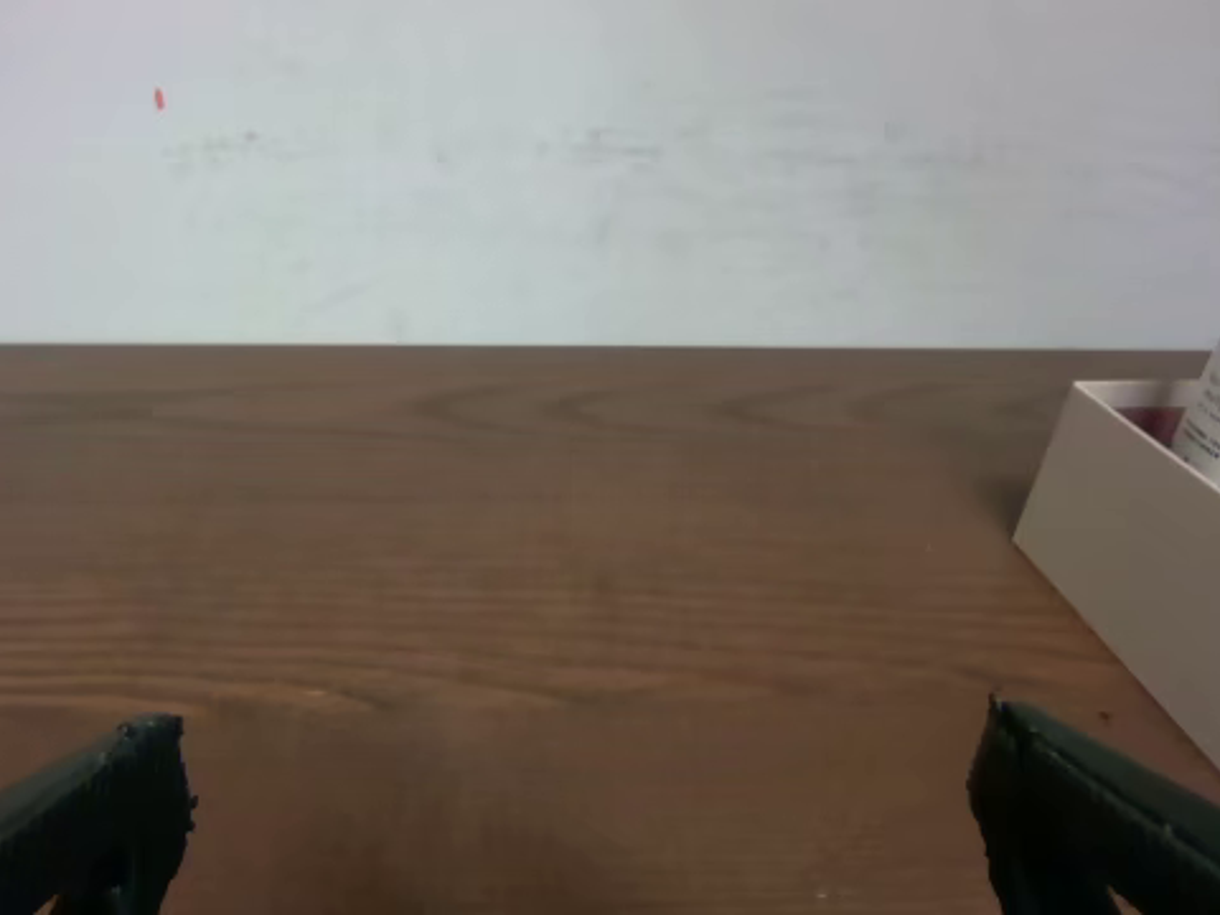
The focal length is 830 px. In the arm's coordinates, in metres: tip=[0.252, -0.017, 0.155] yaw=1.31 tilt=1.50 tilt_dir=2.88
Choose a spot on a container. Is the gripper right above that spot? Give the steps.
Container: pixel (1195, 598)
Spot straight below the gripper: below the picture
Offset right in the picture ≈ 0.247 m
Offset up in the picture ≈ 0.179 m
Picture right, in the arm's axes = (cos(yaw), sin(yaw)) = (cos(1.31), sin(1.31)) = (0.258, 0.966)
Picture up, in the arm's axes = (-sin(yaw), cos(yaw)) = (-0.966, 0.258)
Move = offset right * picture right + offset up * picture up = 0.247 * (0.258, 0.966) + 0.179 * (-0.966, 0.258) = (-0.109, 0.285) m
Goal = tip + move = (0.252, -0.017) + (-0.109, 0.285) = (0.143, 0.268) m
Distance to move = sqrt((-0.109)^2 + 0.285^2) = 0.305 m
Lined up (within 0.02 m)? 0.305 >= 0.02, so no
